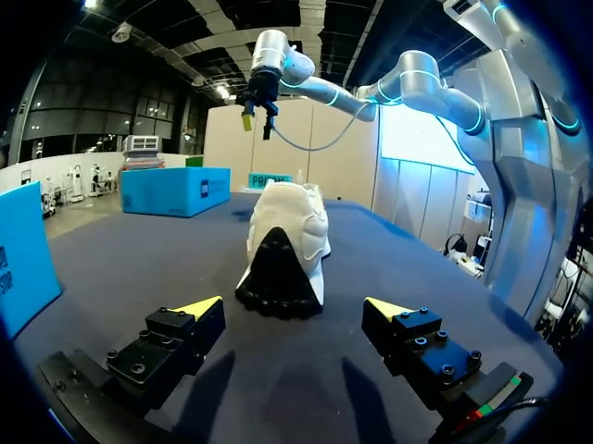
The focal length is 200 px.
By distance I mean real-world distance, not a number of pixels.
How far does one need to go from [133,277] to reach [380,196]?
237.0cm

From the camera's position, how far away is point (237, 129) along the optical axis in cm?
238.4

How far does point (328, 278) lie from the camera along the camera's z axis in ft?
0.832

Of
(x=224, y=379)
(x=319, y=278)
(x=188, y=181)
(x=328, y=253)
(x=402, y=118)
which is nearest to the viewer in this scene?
(x=224, y=379)

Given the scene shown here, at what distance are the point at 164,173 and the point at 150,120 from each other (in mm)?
6384

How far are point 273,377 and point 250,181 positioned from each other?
6.348 feet

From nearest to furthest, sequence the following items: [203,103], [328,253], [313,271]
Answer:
1. [313,271]
2. [328,253]
3. [203,103]

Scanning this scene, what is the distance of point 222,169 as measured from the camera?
2.312 ft

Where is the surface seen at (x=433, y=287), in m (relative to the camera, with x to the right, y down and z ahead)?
(0.206, 0.091, 0.229)

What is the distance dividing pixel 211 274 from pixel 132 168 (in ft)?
10.620

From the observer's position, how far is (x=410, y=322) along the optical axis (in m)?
0.064

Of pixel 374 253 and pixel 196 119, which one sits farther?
pixel 196 119

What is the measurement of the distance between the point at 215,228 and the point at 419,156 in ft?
6.424

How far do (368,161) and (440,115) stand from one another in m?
1.831

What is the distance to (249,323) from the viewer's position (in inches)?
6.34

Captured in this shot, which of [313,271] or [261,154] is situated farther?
[261,154]

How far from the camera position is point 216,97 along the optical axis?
5.190m

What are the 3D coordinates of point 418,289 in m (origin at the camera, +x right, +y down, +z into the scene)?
(0.175, 0.089, 0.228)

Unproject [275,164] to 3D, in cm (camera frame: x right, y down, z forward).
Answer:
(-24.3, -79.0, 238.9)

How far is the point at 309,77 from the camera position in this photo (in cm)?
50.9

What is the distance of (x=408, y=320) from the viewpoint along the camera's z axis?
0.066m

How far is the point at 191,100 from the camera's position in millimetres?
4919

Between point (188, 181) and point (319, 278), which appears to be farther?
point (188, 181)
